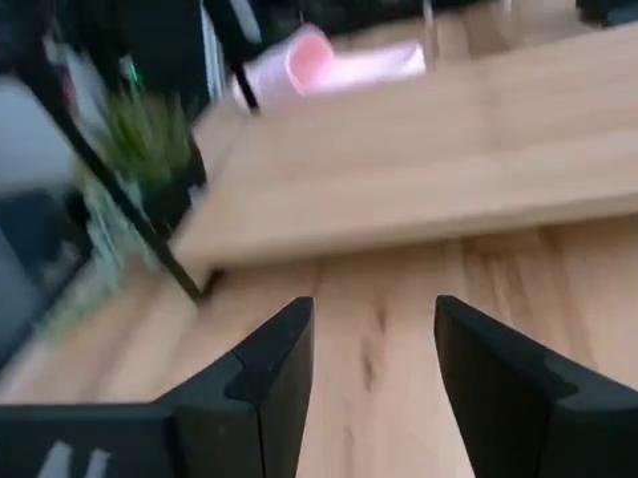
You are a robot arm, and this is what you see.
Which is nearest the camera out of pixel <95, 356> and pixel <503, 406>?
=> pixel <503, 406>
quick check: the plank near <463, 161> or pixel <604, 323> closer to cam?
=> pixel <604, 323>
Tell me how far it is between pixel <148, 181> and pixel <368, 43>. [m]
=> 0.434 meters
